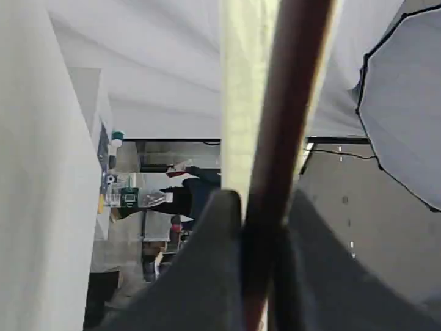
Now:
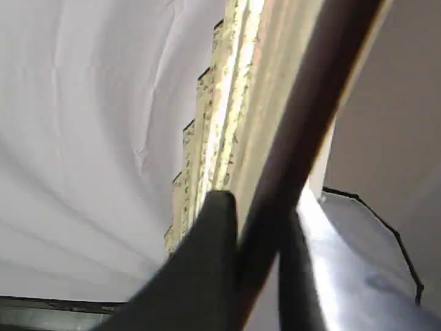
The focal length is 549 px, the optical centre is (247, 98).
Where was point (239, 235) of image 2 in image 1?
on the gripper
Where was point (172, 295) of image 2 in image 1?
on the gripper
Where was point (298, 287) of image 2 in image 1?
on the gripper
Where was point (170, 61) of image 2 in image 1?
out of view
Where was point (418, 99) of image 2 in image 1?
out of view
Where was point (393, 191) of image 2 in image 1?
out of view
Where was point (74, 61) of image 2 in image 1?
out of view
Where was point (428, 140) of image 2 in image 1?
out of view
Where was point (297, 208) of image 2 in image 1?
on the gripper
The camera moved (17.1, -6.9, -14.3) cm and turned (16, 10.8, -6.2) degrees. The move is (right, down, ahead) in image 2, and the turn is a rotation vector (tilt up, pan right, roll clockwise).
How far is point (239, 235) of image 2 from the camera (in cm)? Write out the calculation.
Match in image 1: it moves with the camera, so can't triangulate
Estimated depth ≈ 10.3 cm
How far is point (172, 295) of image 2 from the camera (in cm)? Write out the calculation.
Match in image 1: it moves with the camera, so can't triangulate
Estimated depth ≈ 7.6 cm
